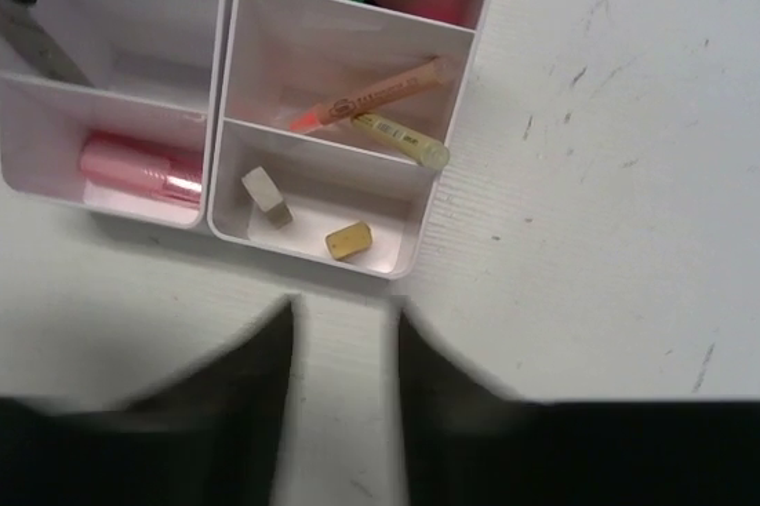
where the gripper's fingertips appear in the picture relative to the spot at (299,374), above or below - above
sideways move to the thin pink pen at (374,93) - 0.3 inches to the right
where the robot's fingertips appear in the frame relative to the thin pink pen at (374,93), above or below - below
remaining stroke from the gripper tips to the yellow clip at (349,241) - 3.7 inches
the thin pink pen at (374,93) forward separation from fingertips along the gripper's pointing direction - 5.2 inches
